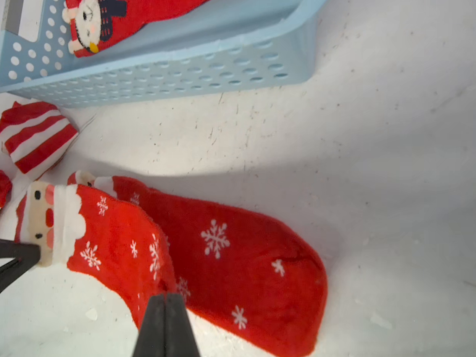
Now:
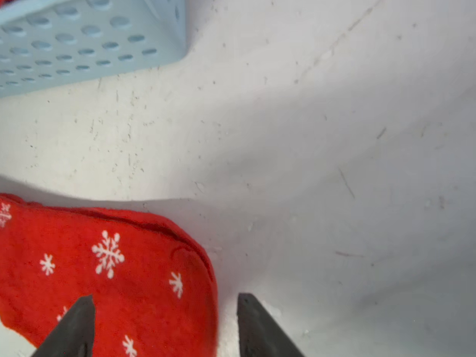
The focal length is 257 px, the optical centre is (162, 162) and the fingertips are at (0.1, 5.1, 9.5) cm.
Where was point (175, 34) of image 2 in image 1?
[309, 61]
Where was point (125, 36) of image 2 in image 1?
[266, 65]
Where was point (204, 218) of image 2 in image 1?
[317, 227]
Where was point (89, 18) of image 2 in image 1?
[246, 53]
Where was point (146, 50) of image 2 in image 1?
[278, 74]
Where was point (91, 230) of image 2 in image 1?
[201, 219]
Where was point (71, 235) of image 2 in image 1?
[183, 221]
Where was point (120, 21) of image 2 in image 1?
[270, 55]
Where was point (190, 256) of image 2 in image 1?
[299, 253]
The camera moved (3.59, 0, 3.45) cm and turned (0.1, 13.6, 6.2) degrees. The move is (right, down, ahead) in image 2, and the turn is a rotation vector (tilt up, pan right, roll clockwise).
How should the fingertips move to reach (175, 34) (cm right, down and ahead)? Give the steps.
Match in image 1: (309, 61)
Lens distortion: small
Without the rotation = (309, 61) rotated by (-0.1, -13.6, -6.2) degrees = (226, 60)
Disparity in x = 226 - 175 = 51 px
Pixels from centre = 226 - 162 = 64 px
Depth = (focal length * move right - pixels from centre * move ahead) / disparity = (257 * 3.59 - 64 * 3.45) / 51 = (922.63 - 220.8) / 51 = 701.83 / 51 = 13.8 cm
Right of the camera ~ 0.7 cm
Down from the camera ~ -6.4 cm
From the fingertips = (right, down, depth) - fingertips = (0.7, -6.4, 13.8) - (0.1, 5.1, 9.5) = (0.6, -11.5, 4.3) cm
Would the fingertips close on that exact spot? no
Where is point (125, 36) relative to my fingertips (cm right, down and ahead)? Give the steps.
Match in image 1: (266, 65)
Lens distortion: small
Without the rotation = (266, 65) rotated by (-0.1, -13.6, -6.2) degrees = (190, 64)
Disparity in x = 190 - 125 = 65 px
Pixels from centre = 190 - 162 = 28 px
Depth = (focal length * move right - pixels from centre * move ahead) / disparity = (257 * 3.59 - 28 * 3.45) / 65 = (922.63 - 96.6) / 65 = 826.03 / 65 = 12.7 cm
Right of the camera ~ -1.8 cm
Down from the camera ~ -5.8 cm
From the fingertips = (right, down, depth) - fingertips = (-1.8, -5.8, 12.7) - (0.1, 5.1, 9.5) = (-1.9, -10.9, 3.2) cm
Would the fingertips close on that exact spot? no
